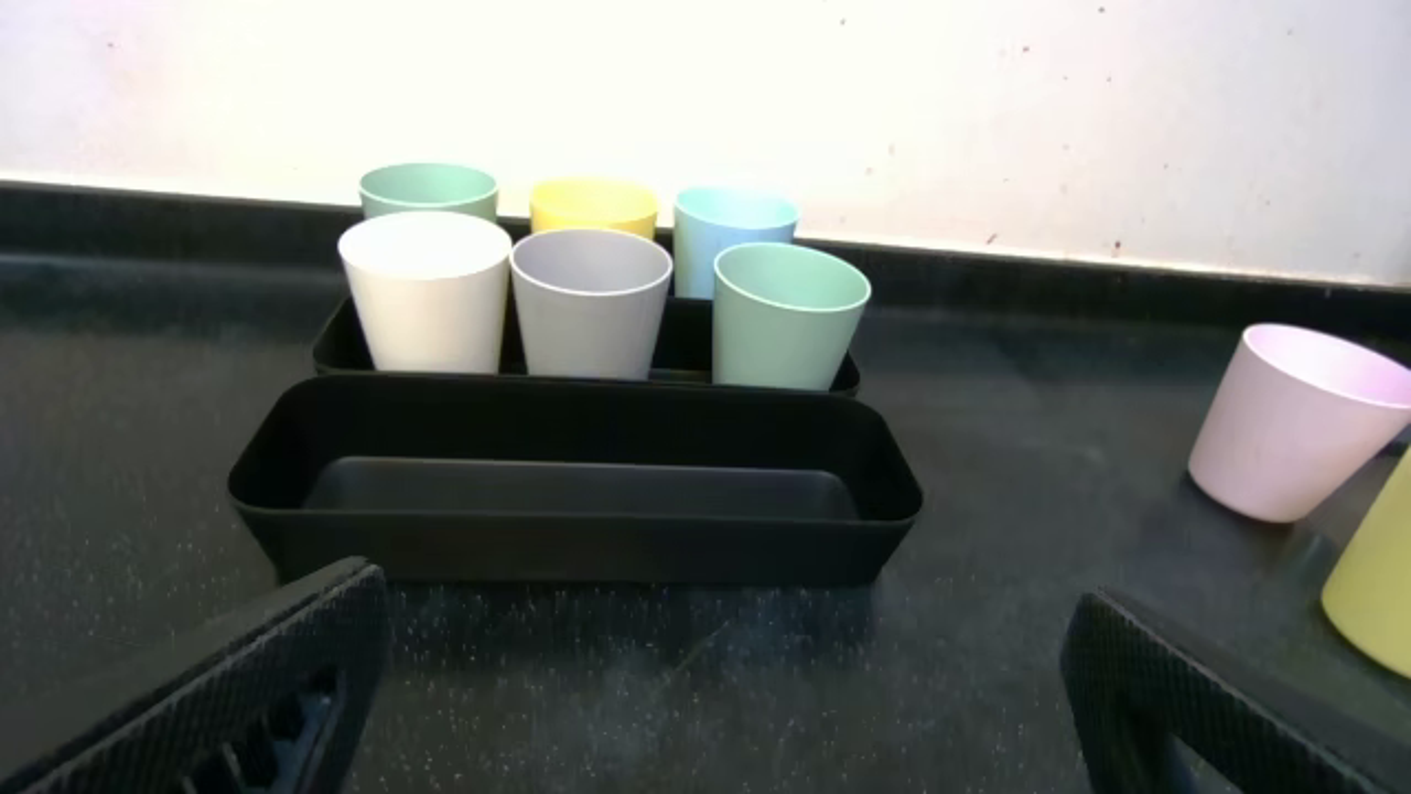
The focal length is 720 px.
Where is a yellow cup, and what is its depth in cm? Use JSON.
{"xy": [569, 201], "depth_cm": 40.6}
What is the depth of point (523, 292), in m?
0.316
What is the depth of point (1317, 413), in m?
0.326
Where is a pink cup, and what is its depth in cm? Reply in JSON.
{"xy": [1310, 409], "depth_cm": 32.6}
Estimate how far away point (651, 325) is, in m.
0.331
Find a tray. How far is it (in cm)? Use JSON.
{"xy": [457, 477], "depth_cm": 32.6}
